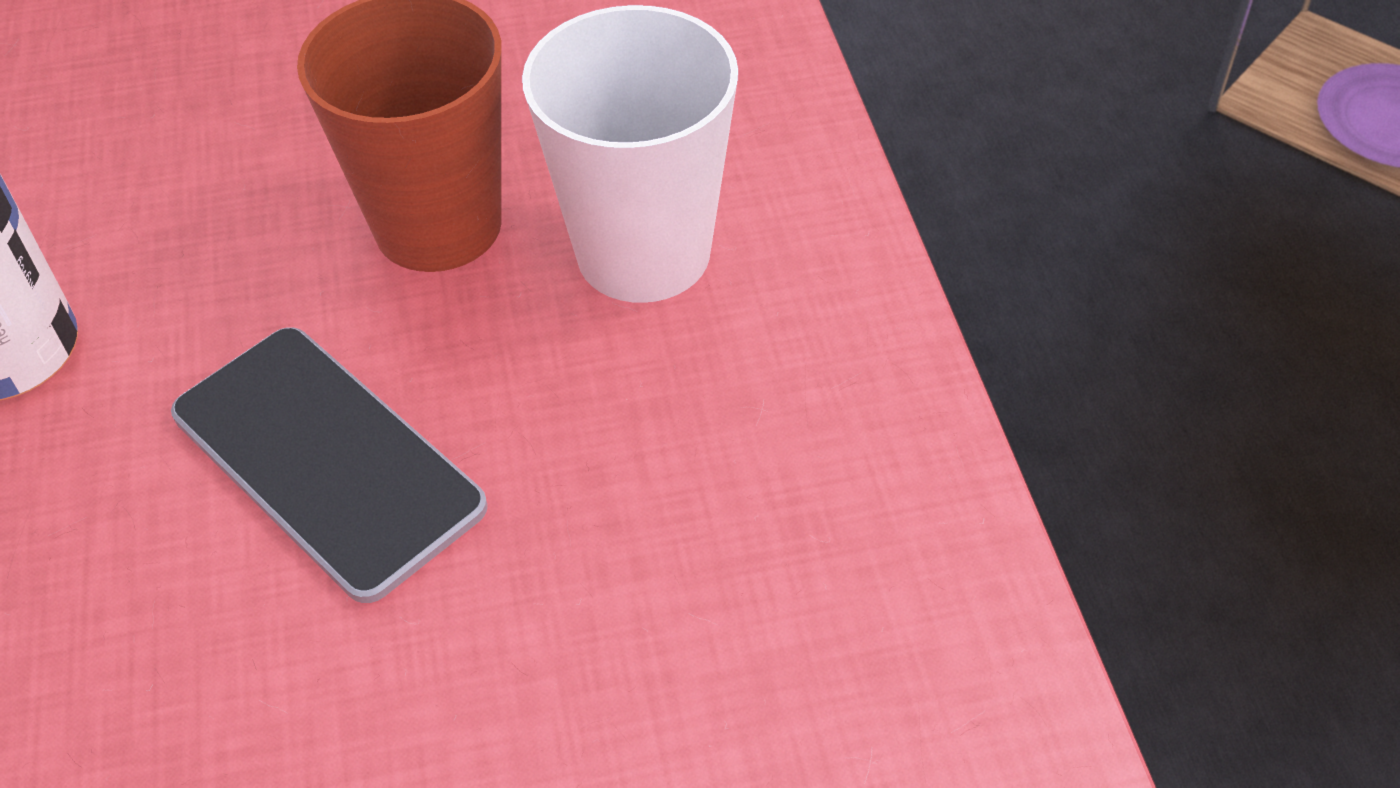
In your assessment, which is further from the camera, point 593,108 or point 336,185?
point 336,185

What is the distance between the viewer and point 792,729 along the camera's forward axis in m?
0.575

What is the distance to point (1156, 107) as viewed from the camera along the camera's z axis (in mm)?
2164

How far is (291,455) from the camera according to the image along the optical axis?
2.127ft

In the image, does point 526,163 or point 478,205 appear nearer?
point 478,205

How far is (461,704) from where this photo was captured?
584mm

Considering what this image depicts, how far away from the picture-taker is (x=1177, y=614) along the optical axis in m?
1.662

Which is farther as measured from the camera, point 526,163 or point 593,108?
point 526,163

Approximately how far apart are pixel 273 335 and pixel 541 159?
0.166 metres

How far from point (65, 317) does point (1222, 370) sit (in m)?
1.502

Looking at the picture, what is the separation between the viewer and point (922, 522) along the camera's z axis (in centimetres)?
63.0

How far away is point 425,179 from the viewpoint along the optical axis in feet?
2.184

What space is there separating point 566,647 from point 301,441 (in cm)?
15.2

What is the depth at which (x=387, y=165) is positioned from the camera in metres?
0.656

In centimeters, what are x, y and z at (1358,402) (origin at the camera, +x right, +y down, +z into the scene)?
(79.1, 1.0, 183.4)

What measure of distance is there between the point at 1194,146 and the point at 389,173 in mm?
1686

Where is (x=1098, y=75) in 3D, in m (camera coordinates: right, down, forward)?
(0.577, -0.461, 2.209)
